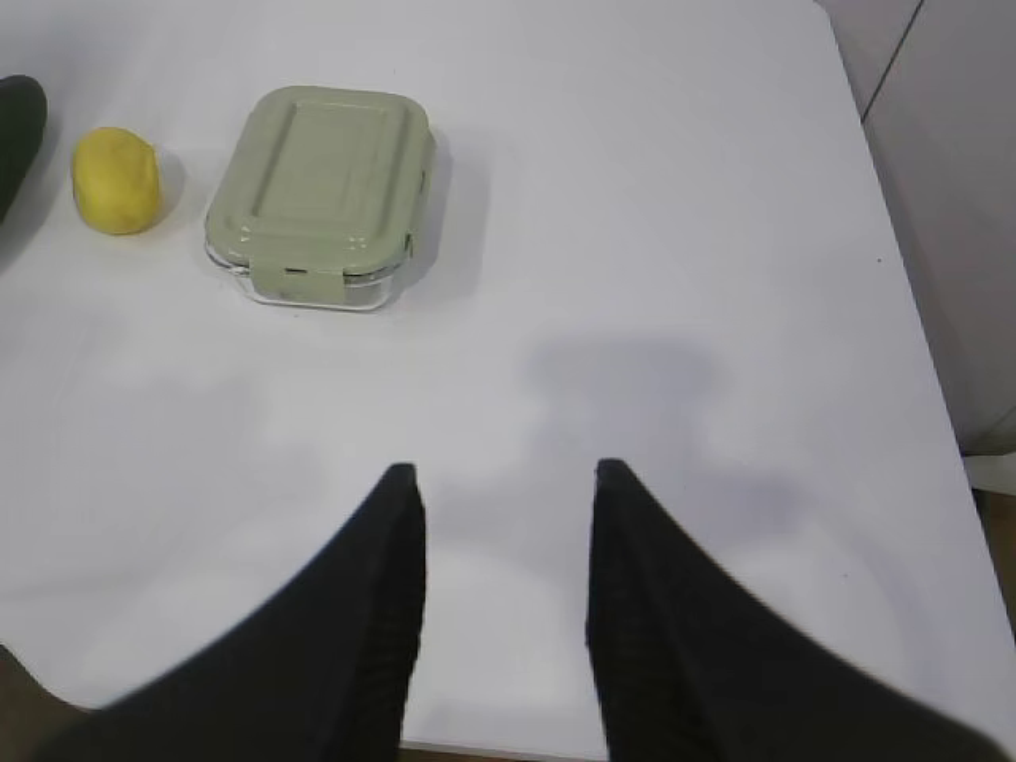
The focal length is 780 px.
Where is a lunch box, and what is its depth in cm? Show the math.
Pixel: (321, 191)
Opposite edges: (221, 184), (422, 211)
Span in pixels = √((422 − 221)² + (211 − 184)²) = 203 px
Physical span ≈ 10.7 cm
Distance from the camera = focal length × physical span / span in pixels = 780 × 10.7 / 203 = 41.1 cm
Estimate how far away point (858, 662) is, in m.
0.34
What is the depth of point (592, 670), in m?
0.32
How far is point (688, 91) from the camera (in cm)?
57.0
